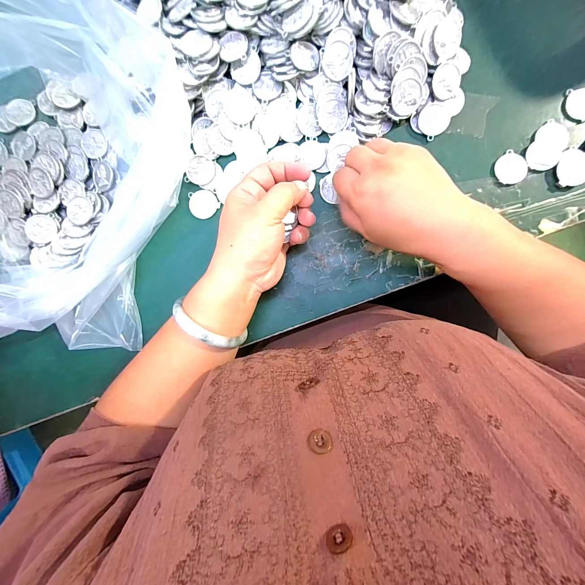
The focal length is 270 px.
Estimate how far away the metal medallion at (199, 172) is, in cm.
28.3
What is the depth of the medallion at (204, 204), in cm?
28.5
